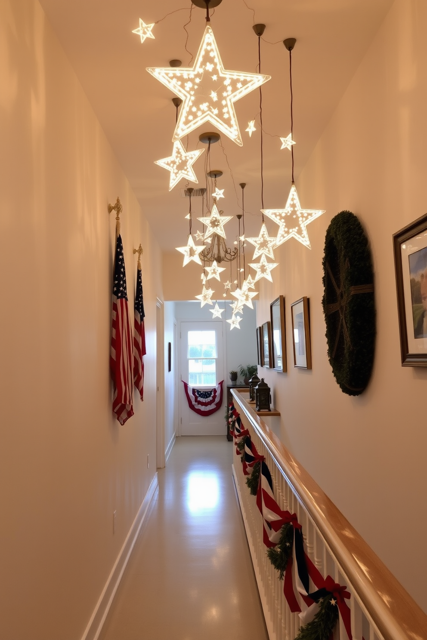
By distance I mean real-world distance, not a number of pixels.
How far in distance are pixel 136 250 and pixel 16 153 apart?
8.33 feet

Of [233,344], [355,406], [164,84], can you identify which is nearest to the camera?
[164,84]

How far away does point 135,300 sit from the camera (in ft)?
13.6

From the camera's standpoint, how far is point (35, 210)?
1.84 metres

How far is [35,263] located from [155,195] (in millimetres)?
2735

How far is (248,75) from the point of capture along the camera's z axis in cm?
146

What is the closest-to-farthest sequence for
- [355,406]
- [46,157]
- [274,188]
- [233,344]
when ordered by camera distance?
[46,157] → [355,406] → [274,188] → [233,344]

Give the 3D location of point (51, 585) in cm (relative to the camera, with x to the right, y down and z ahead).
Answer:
(-67, 109, 191)

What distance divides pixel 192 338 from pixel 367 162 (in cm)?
753

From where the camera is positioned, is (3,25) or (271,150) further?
(271,150)

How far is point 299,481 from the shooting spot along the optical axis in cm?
153

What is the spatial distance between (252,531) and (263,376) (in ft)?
11.3

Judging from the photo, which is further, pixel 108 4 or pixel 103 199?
pixel 103 199

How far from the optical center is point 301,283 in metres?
3.94

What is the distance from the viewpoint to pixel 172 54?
236 centimetres

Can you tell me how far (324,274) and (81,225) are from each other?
1.52 metres

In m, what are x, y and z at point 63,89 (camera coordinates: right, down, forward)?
(-0.73, -1.13, 2.26)

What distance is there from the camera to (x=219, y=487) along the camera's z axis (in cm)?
552

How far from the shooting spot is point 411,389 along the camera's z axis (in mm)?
1953

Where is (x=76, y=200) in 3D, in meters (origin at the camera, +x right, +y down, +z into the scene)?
(-0.72, -0.63, 2.44)

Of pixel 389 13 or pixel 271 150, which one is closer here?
pixel 389 13

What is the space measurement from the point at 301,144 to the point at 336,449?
7.14 feet

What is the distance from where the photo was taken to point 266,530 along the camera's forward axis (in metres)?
2.17
